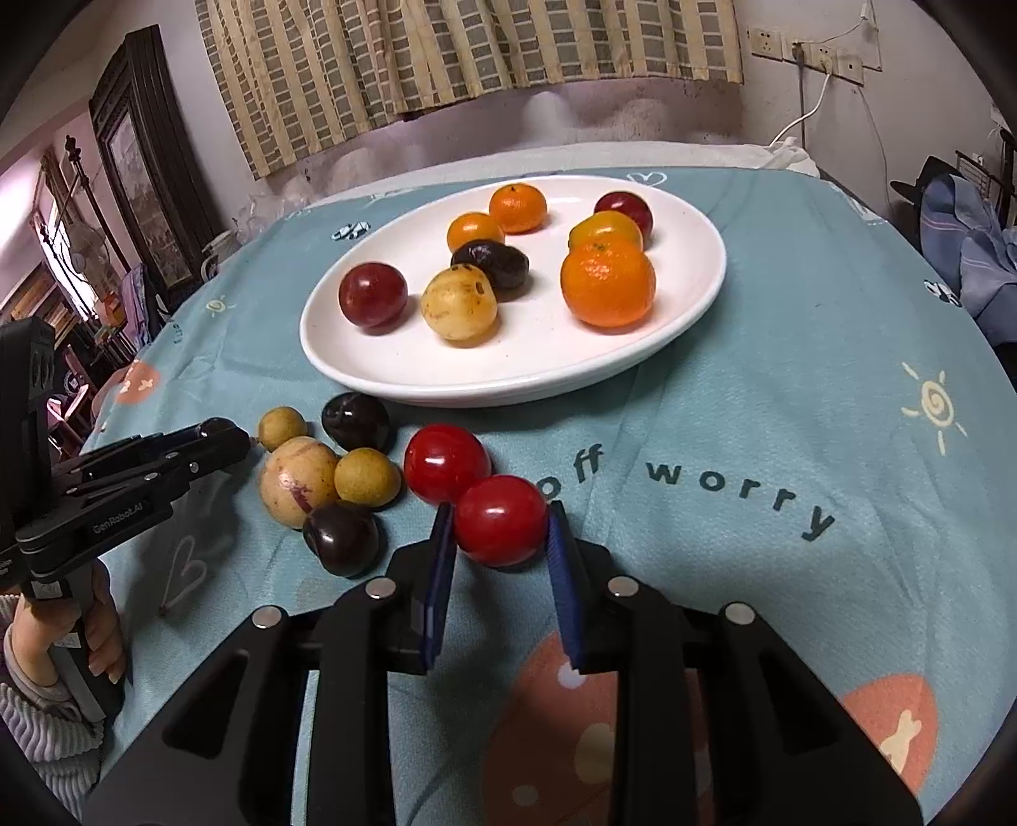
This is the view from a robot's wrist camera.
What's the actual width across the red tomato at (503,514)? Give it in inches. 1.1 inches
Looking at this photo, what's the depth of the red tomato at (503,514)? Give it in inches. 4.3 inches
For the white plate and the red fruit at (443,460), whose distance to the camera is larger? The white plate
